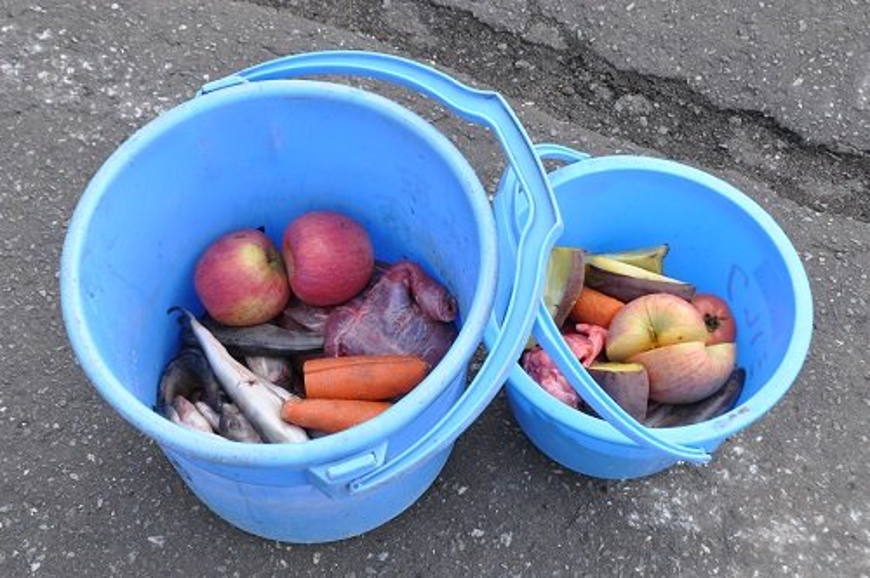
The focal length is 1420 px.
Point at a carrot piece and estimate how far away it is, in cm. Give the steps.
Pixel: (362, 376)
Endpoints: (305, 380), (428, 369)
Size in pixels = √((428 − 305)² + (380 − 369)²) = 123 px
Actual size ≈ 10.1 cm
Depth = focal length × actual size / size in pixels = 1420 × 10.1 / 123 = 116.6 cm
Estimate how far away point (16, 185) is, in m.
1.427
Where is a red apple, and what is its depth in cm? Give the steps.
Pixel: (686, 369)
Endpoints: (649, 376), (735, 361)
Size in pixels = √((735 − 649)² + (376 − 361)²) = 87 px
Actual size ≈ 7.4 cm
Depth = focal length × actual size / size in pixels = 1420 × 7.4 / 87 = 120.8 cm
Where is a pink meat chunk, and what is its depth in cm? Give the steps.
Pixel: (395, 317)
Endpoints: (326, 333), (455, 305)
Size in pixels = √((455 − 326)² + (333 − 305)²) = 132 px
Actual size ≈ 11.3 cm
Depth = focal length × actual size / size in pixels = 1420 × 11.3 / 132 = 121.6 cm
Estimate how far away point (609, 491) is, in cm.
130.1
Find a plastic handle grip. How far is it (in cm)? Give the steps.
Pixel: (528, 232)
Endpoints: (409, 61), (496, 392)
Size in pixels = √((496 − 409)² + (392 − 61)²) = 342 px
Actual size ≈ 25.4 cm
Depth = focal length × actual size / size in pixels = 1420 × 25.4 / 342 = 105.5 cm
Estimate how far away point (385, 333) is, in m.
1.215
